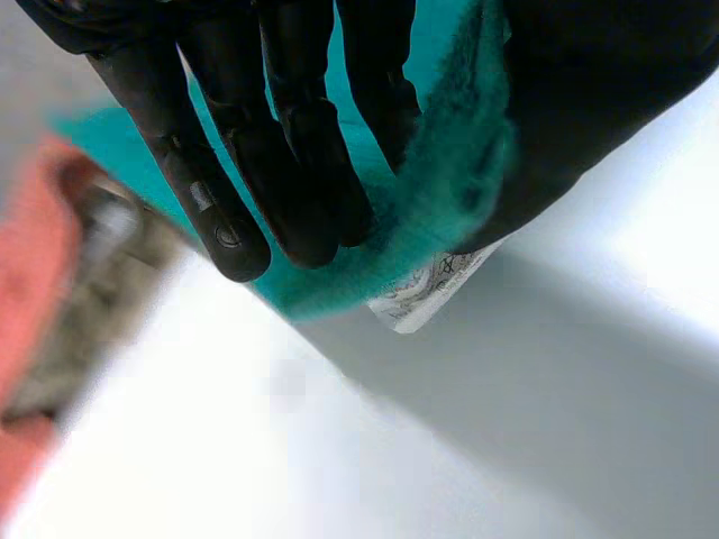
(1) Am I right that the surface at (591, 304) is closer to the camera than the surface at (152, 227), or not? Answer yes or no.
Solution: Yes
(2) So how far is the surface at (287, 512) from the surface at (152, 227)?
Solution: Approximately 24.0 cm
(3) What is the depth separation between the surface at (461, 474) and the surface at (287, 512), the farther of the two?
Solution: Approximately 3.4 cm
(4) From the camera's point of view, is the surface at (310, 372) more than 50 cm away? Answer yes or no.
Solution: No
